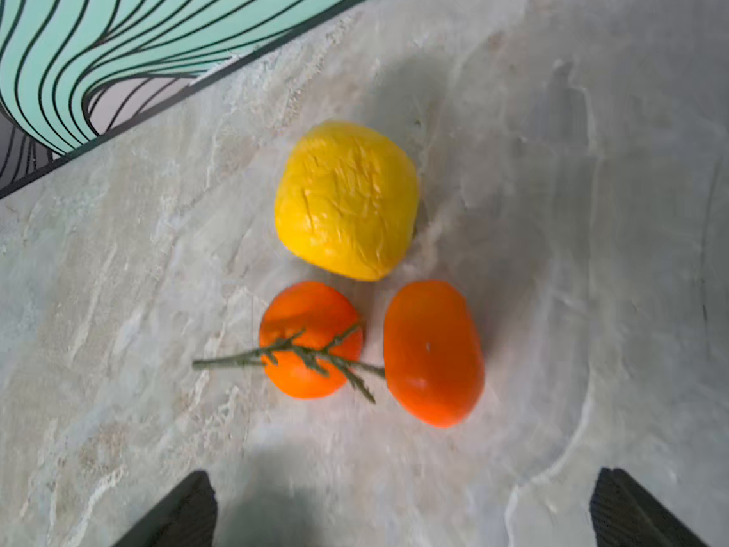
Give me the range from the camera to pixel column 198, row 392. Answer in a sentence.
I'd estimate 22.9 centimeters.

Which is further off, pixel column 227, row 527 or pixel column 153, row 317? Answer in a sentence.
Pixel column 153, row 317 is the farther one.

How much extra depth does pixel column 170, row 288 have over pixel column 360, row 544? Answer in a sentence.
It's 8.0 centimeters deeper.

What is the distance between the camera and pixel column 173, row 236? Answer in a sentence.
That's 25.8 centimeters.

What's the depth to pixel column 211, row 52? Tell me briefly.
Somewhere near 28.3 centimeters.

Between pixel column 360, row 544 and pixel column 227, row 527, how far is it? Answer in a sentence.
The distance is about 7.0 centimeters.

